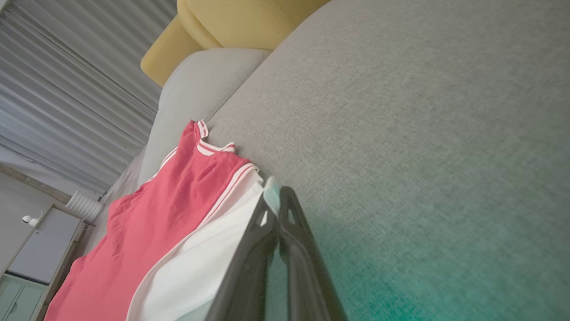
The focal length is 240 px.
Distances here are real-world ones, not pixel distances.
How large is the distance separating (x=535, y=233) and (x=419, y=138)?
64 mm

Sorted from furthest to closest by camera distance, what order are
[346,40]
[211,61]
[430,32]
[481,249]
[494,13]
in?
[211,61]
[346,40]
[430,32]
[494,13]
[481,249]

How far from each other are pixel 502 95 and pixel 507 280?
8.7 centimetres

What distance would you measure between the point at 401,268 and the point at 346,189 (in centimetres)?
5.2

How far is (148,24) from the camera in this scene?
2.991 m

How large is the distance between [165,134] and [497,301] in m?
0.756

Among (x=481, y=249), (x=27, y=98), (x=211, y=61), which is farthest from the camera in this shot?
(x=27, y=98)

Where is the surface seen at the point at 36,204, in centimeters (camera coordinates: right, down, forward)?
(-288.2, 50.1, 253.5)

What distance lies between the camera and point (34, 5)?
249.5 cm

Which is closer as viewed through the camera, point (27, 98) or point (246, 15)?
point (246, 15)

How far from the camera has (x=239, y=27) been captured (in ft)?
2.626

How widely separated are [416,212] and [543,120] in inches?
2.54

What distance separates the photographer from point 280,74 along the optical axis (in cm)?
30.1

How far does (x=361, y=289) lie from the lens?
0.341ft

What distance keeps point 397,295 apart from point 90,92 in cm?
399.1

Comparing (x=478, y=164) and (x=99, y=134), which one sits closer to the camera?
(x=478, y=164)

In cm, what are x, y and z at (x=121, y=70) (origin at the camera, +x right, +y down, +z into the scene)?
(-211.2, -117.3, 304.8)

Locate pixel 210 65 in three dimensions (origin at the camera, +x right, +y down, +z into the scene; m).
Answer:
(-0.263, -0.334, 0.854)

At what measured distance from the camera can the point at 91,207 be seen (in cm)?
279.8

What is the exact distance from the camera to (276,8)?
539mm

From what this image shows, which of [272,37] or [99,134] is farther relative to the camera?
[99,134]

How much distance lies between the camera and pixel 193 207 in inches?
8.64

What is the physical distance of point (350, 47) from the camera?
0.762 feet
